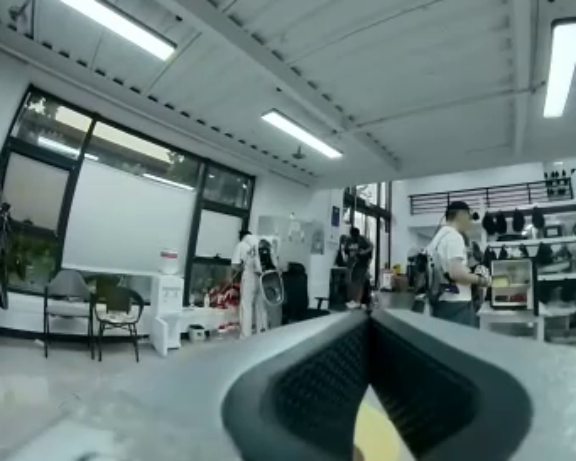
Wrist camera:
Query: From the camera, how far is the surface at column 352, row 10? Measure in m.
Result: I'd estimate 1.24 m.
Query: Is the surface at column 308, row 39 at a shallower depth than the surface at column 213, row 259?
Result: yes
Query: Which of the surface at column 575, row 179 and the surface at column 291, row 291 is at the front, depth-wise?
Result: The surface at column 291, row 291 is nearer.
